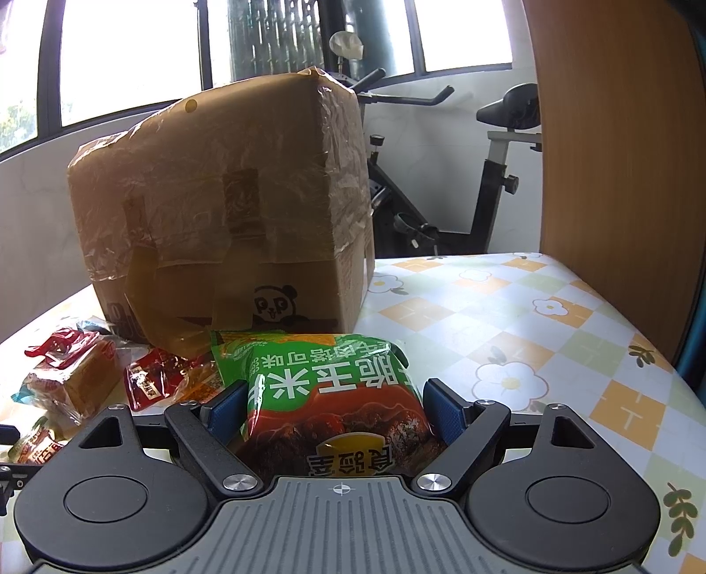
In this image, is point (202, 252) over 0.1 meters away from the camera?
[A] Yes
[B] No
A

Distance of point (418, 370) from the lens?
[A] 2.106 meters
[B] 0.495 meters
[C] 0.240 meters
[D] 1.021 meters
C

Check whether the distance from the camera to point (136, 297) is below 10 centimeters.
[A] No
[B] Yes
A

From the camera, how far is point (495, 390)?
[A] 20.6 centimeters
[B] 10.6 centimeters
A

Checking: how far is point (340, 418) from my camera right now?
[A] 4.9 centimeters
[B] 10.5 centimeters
B

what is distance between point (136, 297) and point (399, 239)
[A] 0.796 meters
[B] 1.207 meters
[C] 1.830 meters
A

